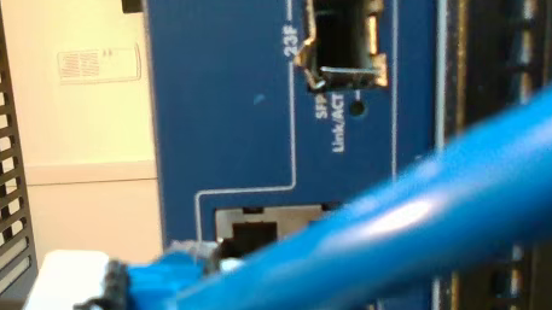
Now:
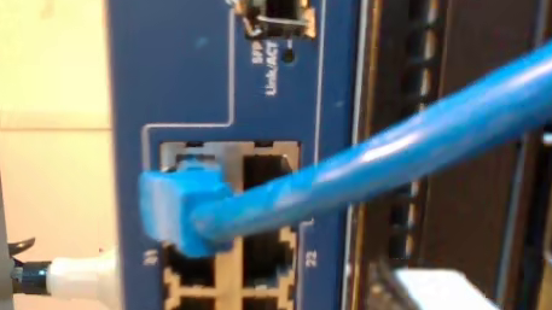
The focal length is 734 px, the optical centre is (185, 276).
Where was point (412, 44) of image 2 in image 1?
[504, 87]
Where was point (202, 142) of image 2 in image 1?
[261, 208]
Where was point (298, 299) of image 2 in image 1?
out of view
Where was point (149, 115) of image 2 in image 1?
[200, 181]
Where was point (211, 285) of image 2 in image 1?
out of view
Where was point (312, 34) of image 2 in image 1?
[383, 82]
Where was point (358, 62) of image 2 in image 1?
[437, 110]
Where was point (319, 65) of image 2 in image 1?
[393, 116]
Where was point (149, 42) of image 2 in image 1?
[198, 103]
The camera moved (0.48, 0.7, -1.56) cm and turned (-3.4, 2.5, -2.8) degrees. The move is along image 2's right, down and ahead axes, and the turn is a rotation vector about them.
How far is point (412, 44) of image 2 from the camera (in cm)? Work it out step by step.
Same point in image 1: (504, 87)
Lens distortion: small
Corrected for the turn = (504, 87) rotated by (3.4, -2.5, 2.8) degrees = (481, 59)
Parallax in x = 481 - 412 = 69 px
Pixels from centre = 481 - 185 = 296 px
Depth = (focal length · move right - pixels from centre · move ahead) / parallax = (734 · 0.48 - 296 · (-1.56)) / 69 = (352.32 - (-461.76)) / 69 = 814.08 / 69 = 11.8 cm
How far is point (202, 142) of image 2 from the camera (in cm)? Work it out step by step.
Same point in image 1: (261, 208)
Lens distortion: small
Corrected for the turn = (261, 208) rotated by (3.4, -2.5, 2.8) degrees = (233, 167)
Parallax in x = 233 - 202 = 31 px
Pixels from centre = 233 - 185 = 48 px
Depth = (focal length · move right - pixels from centre · move ahead) / parallax = (734 · 0.48 - 48 · (-1.56)) / 31 = (352.32 - (-74.88)) / 31 = 427.2 / 31 = 13.8 cm
